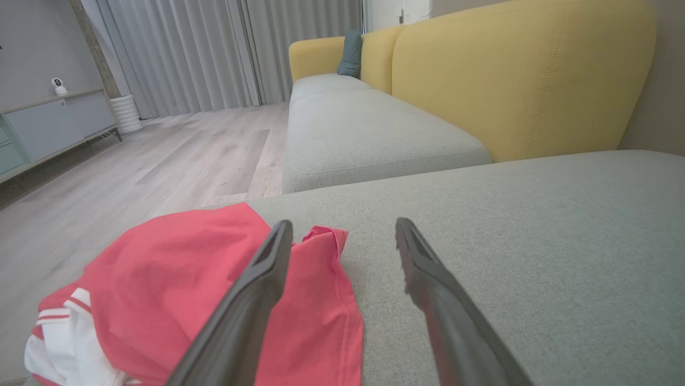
What distance is the garment seen at x=160, y=284 from the camera at? A rough figure will do.

21 cm.

What is the direct line distance between pixel x=359, y=272 and the garment seen at x=160, y=284? A rough figure will do.

18 cm.

Find the distance between pixel x=359, y=272 and the camera. A rough figure will do.

28 cm.

I'd like the distance from the camera to pixel x=511, y=38. A rough figure will do.

62 cm.

How long would a straight line from pixel x=210, y=149 to pixel x=511, y=38 be? A rough figure will do.

196 cm.

Of pixel x=410, y=15 and pixel x=604, y=139, which has the smaller depth?

Pixel x=604, y=139.

